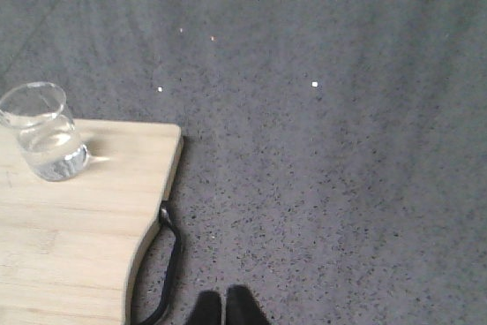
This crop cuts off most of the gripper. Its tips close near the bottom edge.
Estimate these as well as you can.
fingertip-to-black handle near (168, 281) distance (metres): 0.17
